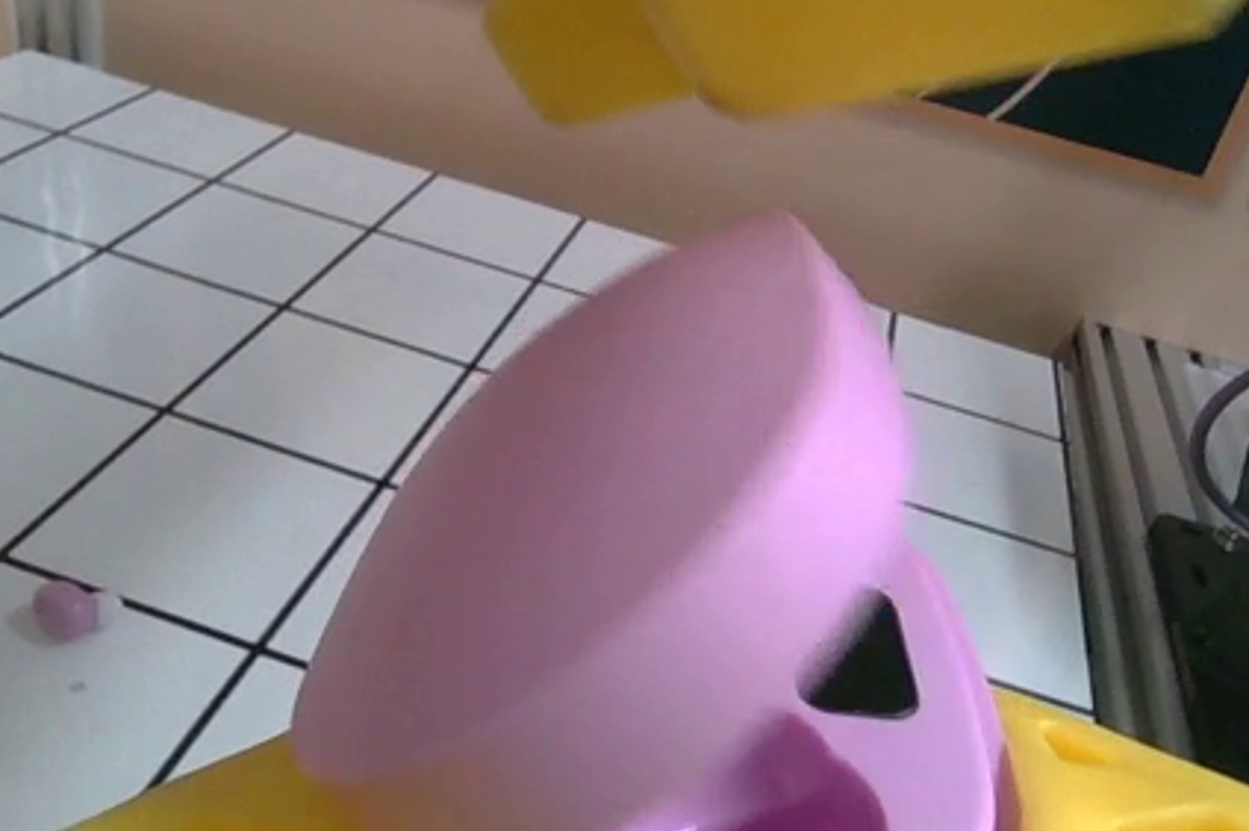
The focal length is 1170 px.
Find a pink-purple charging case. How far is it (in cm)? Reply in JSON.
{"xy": [614, 584], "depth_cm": 5.6}
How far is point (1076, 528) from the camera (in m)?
0.560
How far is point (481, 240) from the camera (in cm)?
67.8
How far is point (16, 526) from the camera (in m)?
0.419
